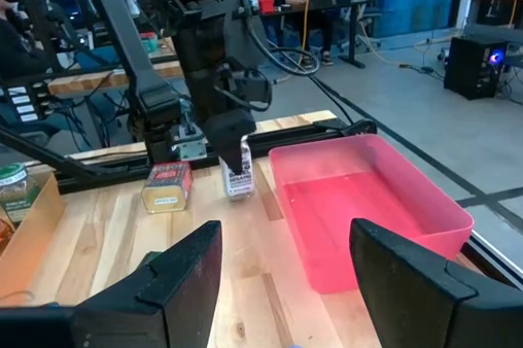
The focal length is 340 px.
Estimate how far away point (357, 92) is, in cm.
332.2
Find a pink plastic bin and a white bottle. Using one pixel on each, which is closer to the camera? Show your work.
Pink plastic bin: at (346, 178), depth ≈ 60.2 cm
White bottle: at (238, 182), depth ≈ 53.8 cm
Compare the depths: 53.8 < 60.2
Closer to the camera: white bottle
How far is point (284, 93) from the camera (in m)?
3.35
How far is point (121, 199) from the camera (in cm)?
59.7
